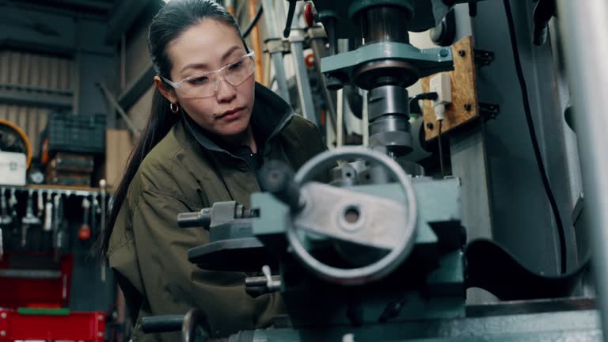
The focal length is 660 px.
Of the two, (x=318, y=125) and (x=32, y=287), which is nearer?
(x=318, y=125)

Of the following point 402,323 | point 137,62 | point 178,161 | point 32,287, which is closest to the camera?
point 402,323

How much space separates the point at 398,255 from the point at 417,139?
1376mm

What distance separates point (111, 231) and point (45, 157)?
4.35 m

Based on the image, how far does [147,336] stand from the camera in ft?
3.72

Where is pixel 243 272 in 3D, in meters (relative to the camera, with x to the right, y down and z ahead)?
(-0.09, 0.16, 1.04)

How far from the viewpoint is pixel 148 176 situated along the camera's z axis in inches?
47.5

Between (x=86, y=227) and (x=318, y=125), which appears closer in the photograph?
(x=318, y=125)

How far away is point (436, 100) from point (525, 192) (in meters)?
0.31

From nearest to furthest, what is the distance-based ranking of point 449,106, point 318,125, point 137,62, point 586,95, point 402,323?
1. point 586,95
2. point 402,323
3. point 449,106
4. point 318,125
5. point 137,62

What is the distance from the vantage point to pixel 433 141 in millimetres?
1797

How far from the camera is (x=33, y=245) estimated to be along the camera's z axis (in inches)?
212

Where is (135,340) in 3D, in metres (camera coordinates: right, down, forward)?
(-0.29, 0.30, 1.16)

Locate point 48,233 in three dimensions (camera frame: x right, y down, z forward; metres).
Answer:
(-2.08, 0.51, 5.39)

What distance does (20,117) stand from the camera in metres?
6.01

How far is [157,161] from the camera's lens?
4.06 feet

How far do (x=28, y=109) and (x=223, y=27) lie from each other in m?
5.29

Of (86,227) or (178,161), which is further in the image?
(86,227)

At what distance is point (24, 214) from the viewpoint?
5.29 meters

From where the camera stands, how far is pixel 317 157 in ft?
1.77

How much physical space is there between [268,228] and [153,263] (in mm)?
564

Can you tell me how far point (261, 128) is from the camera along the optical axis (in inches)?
56.3

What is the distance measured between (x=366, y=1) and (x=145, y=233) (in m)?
0.52
